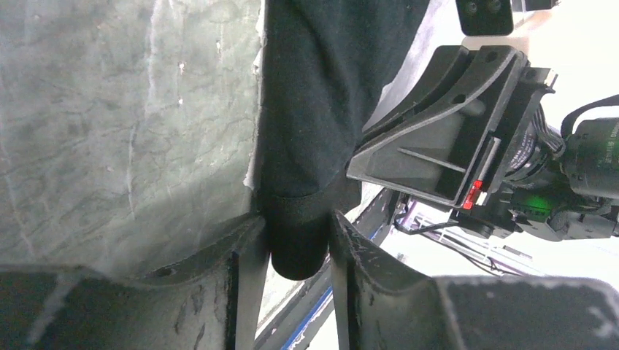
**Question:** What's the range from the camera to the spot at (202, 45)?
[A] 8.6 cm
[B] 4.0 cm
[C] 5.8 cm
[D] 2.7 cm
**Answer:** [A]

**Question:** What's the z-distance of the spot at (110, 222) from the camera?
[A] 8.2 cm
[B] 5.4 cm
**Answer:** [A]

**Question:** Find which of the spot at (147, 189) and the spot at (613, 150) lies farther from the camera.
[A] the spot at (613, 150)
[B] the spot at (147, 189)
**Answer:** [A]

